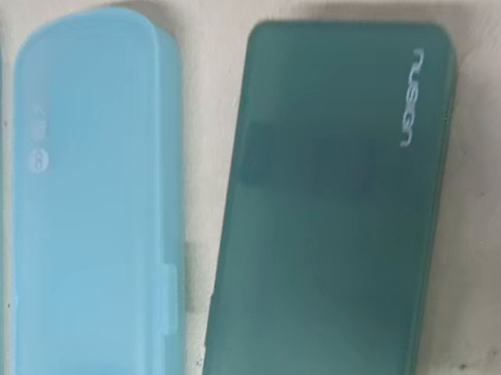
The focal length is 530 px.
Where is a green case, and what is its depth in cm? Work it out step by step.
Pixel: (349, 90)
Endpoints: (207, 336), (414, 365)
Size in the image = sqrt((414 - 207)^2 + (365 - 336)^2) = 209 px
Real size ≈ 7.1 cm
Distance = focal length * real size / size in the image = 530 * 7.1 / 209 = 18.0 cm
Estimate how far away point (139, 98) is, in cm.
20.4
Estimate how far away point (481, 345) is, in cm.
17.6
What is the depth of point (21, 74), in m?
0.224
